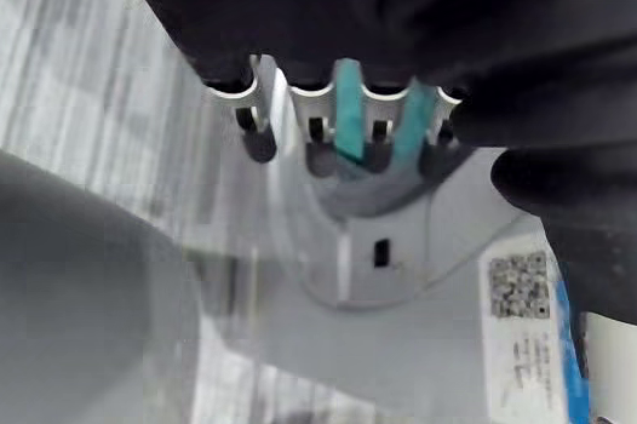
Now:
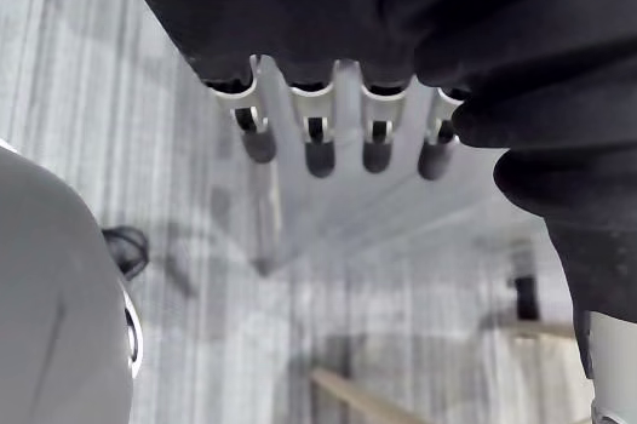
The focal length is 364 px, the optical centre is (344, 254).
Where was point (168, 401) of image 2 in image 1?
out of view
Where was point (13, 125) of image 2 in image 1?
out of view
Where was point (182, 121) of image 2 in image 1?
[163, 182]
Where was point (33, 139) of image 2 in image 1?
hidden
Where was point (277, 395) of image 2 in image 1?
out of view
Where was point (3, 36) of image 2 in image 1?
out of view
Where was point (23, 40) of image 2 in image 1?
[2, 85]
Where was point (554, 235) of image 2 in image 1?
on the gripper
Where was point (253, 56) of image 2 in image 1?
on the gripper
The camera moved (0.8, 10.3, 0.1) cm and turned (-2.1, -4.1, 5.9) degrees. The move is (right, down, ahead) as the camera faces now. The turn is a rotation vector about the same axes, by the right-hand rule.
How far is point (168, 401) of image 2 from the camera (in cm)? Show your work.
In image 1: out of view, so can't triangulate
Estimated depth: about 50.3 cm
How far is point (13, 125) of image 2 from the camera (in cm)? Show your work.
In image 1: out of view, so can't triangulate
Estimated depth: about 48.9 cm
